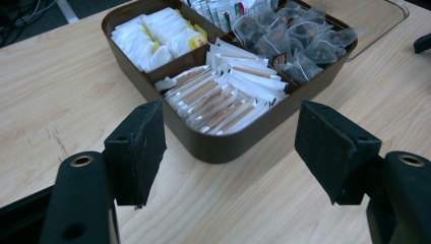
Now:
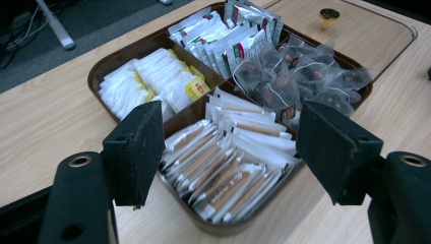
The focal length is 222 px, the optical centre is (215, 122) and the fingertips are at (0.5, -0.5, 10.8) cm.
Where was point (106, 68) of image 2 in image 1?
[117, 20]
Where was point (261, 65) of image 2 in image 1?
[259, 22]
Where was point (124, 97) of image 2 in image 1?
[133, 43]
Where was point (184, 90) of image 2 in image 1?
[188, 43]
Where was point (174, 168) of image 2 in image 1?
[175, 97]
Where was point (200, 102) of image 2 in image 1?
[202, 49]
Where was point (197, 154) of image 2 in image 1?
[196, 87]
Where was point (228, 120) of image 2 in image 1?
[225, 63]
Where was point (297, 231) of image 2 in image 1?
[280, 163]
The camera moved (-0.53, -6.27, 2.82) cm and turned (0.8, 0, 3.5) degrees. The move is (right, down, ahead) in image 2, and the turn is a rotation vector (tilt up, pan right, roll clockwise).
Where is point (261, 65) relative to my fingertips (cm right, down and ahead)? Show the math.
In image 1: (259, 22)
Lens distortion: small
With the camera's turn undone = (259, 22) rotated by (-0.8, 0, -3.5) degrees = (253, 23)
Disparity in y = 23 − 65 = -42 px
Pixels from centre = 23 − 122 = -99 px
Depth = (focal length × move down − pixels from centre × move ahead) / disparity = (222 × (-6.27) − (-99) × 2.82) / (-42) = (-1391.94 − (-279.18)) / (-42) = -1112.76 / (-42) = 26.5 cm
Right of the camera = (x − centre x) × depth / focal length = (261 − 215) × 26.5 / 222 = 5.5 cm
Down from the camera = (y − centre y) × depth / focal length = (65 − 122) × 26.5 / 222 = -6.8 cm
Offset = (right, down, depth) − fingertips = (5.5, -6.8, 26.5) − (0.5, -0.5, 10.8) = (5.0, -6.3, 15.7) cm
Between the fingers? no
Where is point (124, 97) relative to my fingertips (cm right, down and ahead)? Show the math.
In image 1: (133, 43)
Lens distortion: small
With the camera's turn undone = (133, 43) rotated by (-0.8, 0, -3.5) degrees = (129, 52)
Disparity in y = 52 − 97 = -45 px
Pixels from centre = 52 − 122 = -70 px
Depth = (focal length × move down − pixels from centre × move ahead) / disparity = (222 × (-6.27) − (-70) × 2.82) / (-45) = (-1391.94 − (-197.4)) / (-45) = -1194.54 / (-45) = 26.5 cm
Right of the camera = (x − centre x) × depth / focal length = (124 − 215) × 26.5 / 222 = -10.9 cm
Down from the camera = (y − centre y) × depth / focal length = (97 − 122) × 26.5 / 222 = -3.0 cm
Offset = (right, down, depth) − fingertips = (-10.9, -3.0, 26.5) − (0.5, -0.5, 10.8) = (-11.4, -2.5, 15.7) cm
Between the fingers? no
